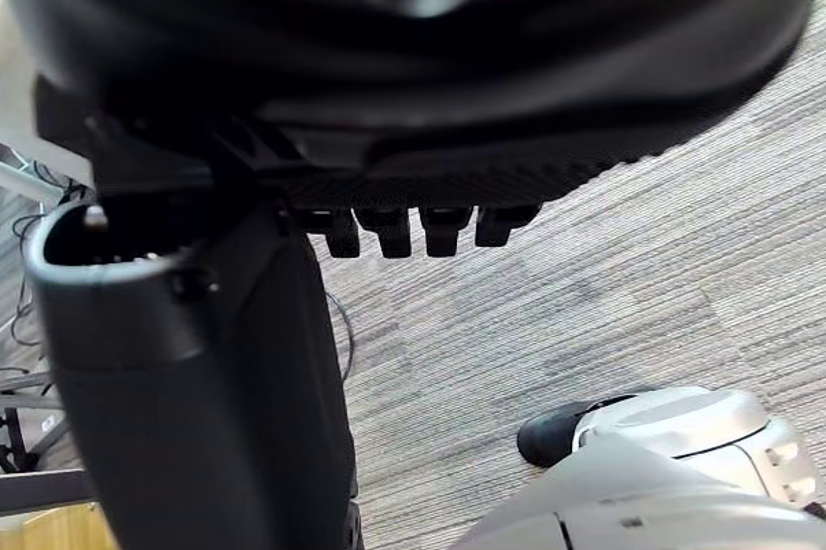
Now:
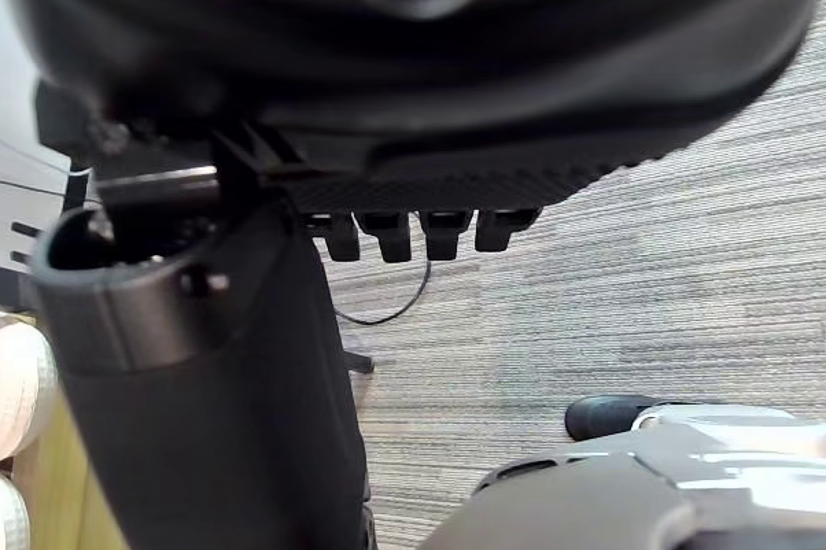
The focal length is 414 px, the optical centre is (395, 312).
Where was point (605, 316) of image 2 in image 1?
[521, 337]
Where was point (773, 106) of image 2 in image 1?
hidden
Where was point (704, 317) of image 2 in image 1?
[603, 314]
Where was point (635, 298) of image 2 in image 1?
[540, 314]
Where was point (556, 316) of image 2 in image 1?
[479, 350]
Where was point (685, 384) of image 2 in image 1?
[609, 379]
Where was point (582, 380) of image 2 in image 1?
[521, 403]
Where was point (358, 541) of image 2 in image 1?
on the gripper
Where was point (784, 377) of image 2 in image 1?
[689, 347]
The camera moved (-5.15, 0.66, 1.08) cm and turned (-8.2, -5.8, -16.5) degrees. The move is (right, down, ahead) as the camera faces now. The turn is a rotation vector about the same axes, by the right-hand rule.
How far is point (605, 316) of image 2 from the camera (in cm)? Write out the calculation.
Same point in image 1: (521, 337)
Lens distortion: small
With the camera's turn undone = (521, 337) rotated by (8.2, 5.8, 16.5) degrees = (563, 320)
Parallax in x = 563 − 605 = -42 px
Pixels from centre = 563 − 395 = 168 px
Depth = (focal length × move right − pixels from centre × move ahead) ÷ parallax = (414 × (-5.15) − 168 × 1.08) ÷ (-42) = (-2132.1 − 181.44) ÷ (-42) = -2313.54 ÷ (-42) = 55.1 cm
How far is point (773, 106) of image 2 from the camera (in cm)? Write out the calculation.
Same point in image 1: hidden, so can't triangulate
Estimated depth ≈ 52.2 cm
